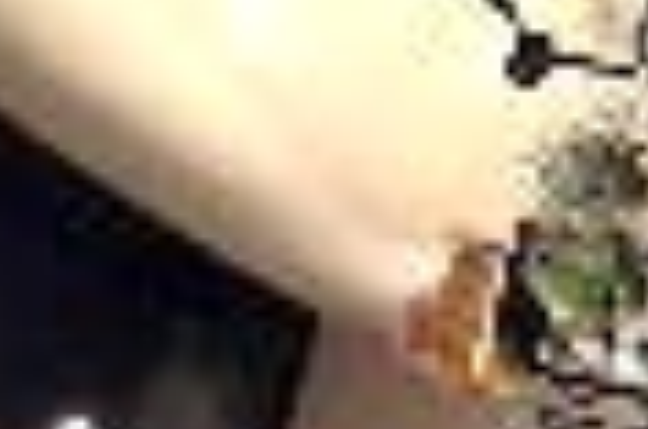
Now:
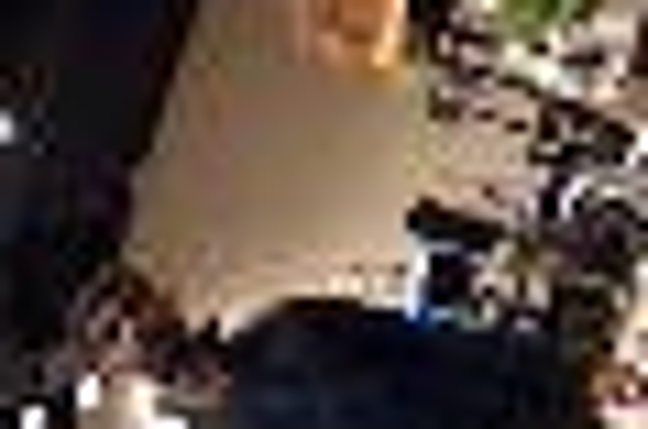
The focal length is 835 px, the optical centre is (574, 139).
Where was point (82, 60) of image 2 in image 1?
[198, 397]
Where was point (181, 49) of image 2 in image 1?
[295, 391]
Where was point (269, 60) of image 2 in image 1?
[376, 392]
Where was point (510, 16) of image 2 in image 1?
[578, 315]
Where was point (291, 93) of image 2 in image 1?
out of view
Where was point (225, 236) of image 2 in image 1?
out of view
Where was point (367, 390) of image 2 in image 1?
out of view
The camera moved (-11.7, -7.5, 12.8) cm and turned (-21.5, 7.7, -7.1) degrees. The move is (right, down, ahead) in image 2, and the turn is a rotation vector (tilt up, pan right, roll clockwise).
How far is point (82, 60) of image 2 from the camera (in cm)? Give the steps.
Same point in image 1: (198, 397)
Lens distortion: too large to triangulate
Depth ≈ 475.1 cm
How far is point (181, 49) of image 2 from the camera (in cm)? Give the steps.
Same point in image 1: (295, 391)
Lens distortion: too large to triangulate
Depth ≈ 587.1 cm
